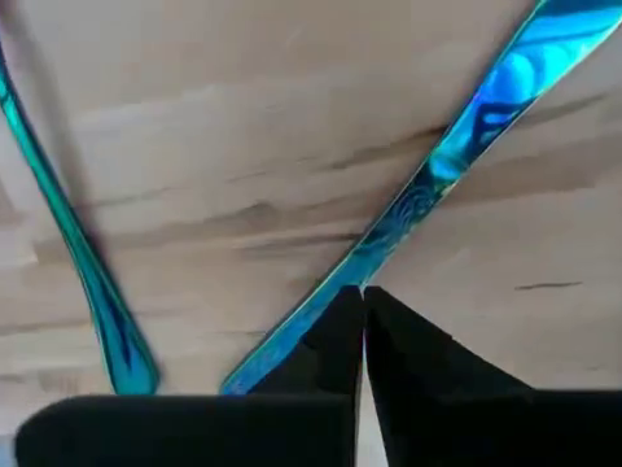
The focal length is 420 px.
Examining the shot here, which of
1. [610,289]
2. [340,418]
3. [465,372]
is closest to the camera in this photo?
[340,418]

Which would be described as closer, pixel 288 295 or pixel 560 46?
pixel 560 46

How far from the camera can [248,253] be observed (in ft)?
0.425

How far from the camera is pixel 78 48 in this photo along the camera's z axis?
0.110 metres

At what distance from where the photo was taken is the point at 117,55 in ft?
0.361

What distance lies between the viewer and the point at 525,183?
11.4 centimetres

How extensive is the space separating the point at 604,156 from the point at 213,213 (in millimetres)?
110

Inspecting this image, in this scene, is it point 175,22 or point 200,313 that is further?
point 200,313

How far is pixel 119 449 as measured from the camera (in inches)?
1.40

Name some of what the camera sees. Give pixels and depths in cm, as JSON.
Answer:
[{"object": "teal utensil", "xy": [65, 218], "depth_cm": 13.0}, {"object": "blue utensil", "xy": [482, 110], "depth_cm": 10.7}]

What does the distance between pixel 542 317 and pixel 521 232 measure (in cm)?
3.1

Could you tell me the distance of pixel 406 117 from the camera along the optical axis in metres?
0.109

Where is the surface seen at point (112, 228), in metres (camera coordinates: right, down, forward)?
(-0.061, -0.001, 0.130)

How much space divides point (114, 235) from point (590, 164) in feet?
0.455

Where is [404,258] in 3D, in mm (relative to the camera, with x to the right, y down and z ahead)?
(28, 8, 126)

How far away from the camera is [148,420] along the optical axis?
3.5 cm

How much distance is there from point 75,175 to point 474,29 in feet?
0.380

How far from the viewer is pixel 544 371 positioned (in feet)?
0.451
